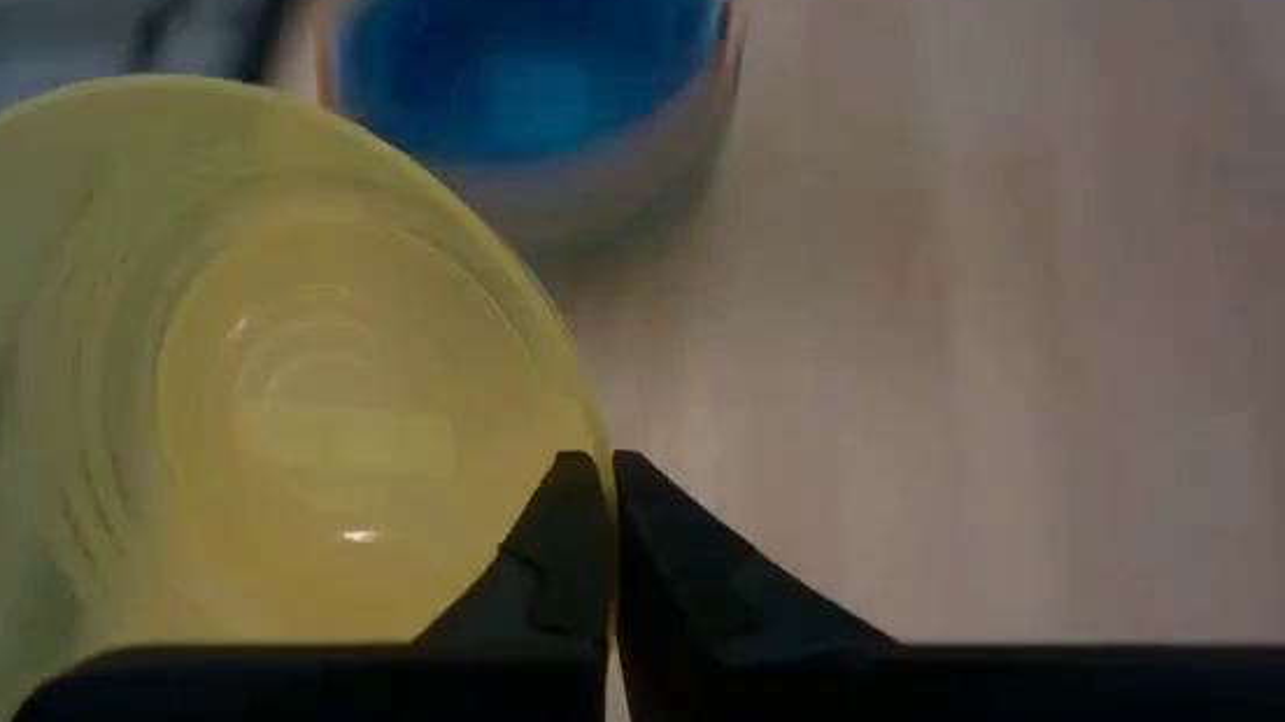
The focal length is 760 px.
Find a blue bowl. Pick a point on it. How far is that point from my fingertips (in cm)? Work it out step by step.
Where the fingertips would meet: at (615, 486), depth ≈ 11.0 cm
Blue bowl: at (531, 33), depth ≈ 32.3 cm
Forward = object depth − fingertip depth = 32.3 − 11.0 = 21.3 cm
Right of the fingertips ≈ -1.6 cm
Down from the fingertips ≈ -15.7 cm
Straight-line distance = √(forward² + right² + down²) = √(21.3² + (-1.6)² + (-15.7)²) = 26.5 cm
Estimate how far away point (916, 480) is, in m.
0.257
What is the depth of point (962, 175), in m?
0.298
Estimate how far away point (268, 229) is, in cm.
13.3
